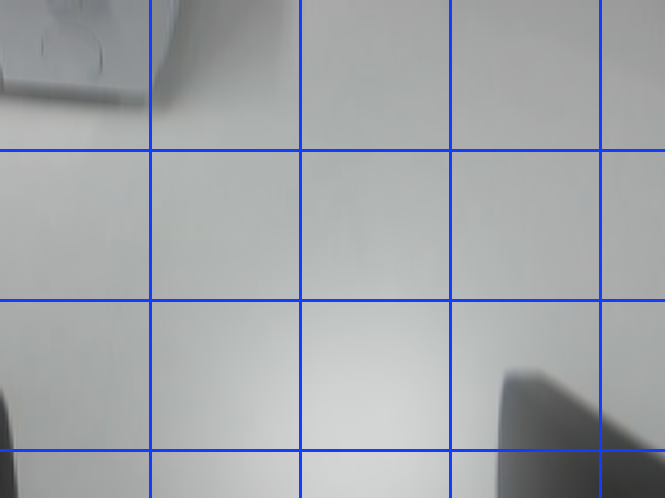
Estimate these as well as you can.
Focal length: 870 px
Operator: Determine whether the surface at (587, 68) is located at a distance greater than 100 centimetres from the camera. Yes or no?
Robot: No
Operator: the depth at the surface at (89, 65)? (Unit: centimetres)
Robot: About 50 centimetres
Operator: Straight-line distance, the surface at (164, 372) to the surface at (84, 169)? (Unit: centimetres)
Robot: About 15 centimetres
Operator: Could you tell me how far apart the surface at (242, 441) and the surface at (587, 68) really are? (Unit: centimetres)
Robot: About 37 centimetres
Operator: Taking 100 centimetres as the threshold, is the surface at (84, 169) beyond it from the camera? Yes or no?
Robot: No
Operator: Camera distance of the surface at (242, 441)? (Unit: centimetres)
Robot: About 39 centimetres
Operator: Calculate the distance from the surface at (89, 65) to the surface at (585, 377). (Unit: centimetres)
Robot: About 32 centimetres
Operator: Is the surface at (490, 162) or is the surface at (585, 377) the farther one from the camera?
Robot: The surface at (490, 162)
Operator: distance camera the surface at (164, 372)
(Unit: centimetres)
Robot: About 41 centimetres
